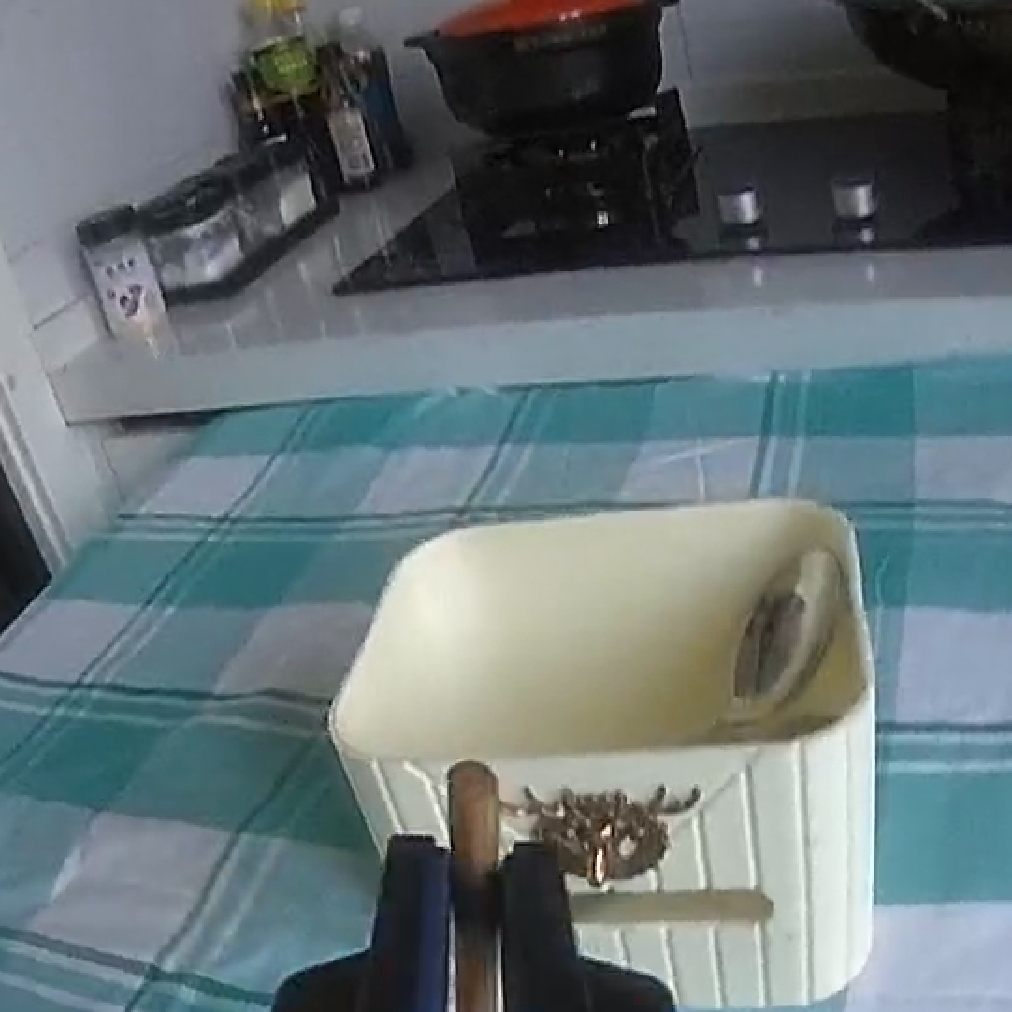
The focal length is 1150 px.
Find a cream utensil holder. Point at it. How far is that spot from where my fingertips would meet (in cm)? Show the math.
Where the fingertips would meet: at (475, 880), depth ≈ 12.9 cm
Cream utensil holder: at (541, 650), depth ≈ 43.1 cm
Ahead = object depth − fingertip depth = 43.1 − 12.9 = 30.2 cm
Right of the fingertips ≈ 2.7 cm
Down from the fingertips ≈ -0.4 cm
Straight-line distance = √(ahead² + right² + down²) = √(30.2² + 2.7² + (-0.4)²) = 30.3 cm
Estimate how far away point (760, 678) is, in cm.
39.4
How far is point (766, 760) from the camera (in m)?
0.296
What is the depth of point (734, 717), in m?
0.404
